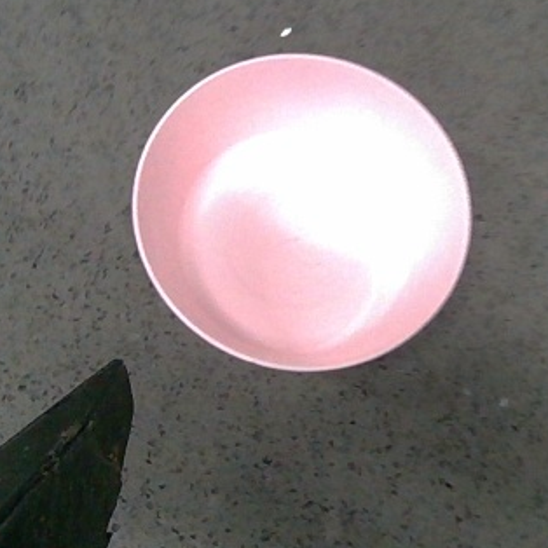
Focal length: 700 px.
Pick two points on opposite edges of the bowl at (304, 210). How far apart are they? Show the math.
Real span ~ 12.0 cm
Edges: (141, 159), (464, 267)
Span in pixels = sqrt((464 - 141)**2 + (267 - 159)**2) = 341 px
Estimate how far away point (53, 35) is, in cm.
30.5
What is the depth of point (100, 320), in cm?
26.5
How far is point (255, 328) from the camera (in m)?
0.270
